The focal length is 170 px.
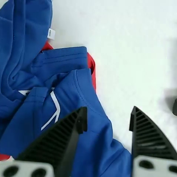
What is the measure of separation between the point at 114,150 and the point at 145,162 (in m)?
0.141

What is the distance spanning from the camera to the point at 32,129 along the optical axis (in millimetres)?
184

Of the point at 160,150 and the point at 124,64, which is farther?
the point at 124,64

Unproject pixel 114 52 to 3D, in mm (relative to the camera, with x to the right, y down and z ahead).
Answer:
(34, -48, 221)

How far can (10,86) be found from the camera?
175mm

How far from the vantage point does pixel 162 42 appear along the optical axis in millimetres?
214

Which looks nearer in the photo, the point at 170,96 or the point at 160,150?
the point at 160,150

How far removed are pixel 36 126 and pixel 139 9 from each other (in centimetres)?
18.8

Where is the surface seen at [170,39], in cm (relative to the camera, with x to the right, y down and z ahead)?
(10.5, -6.2, 21.2)

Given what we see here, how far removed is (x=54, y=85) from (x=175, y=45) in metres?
0.163

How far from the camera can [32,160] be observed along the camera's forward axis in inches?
3.20

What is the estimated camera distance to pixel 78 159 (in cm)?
21.2

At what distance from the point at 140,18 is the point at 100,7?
0.053 m

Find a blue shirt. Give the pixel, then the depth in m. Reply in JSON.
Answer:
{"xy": [32, 85], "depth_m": 0.198}

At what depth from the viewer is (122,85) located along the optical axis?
0.224m

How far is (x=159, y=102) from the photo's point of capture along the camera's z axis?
22.3 cm

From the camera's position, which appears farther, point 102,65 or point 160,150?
point 102,65

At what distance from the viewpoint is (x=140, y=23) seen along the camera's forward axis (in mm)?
213
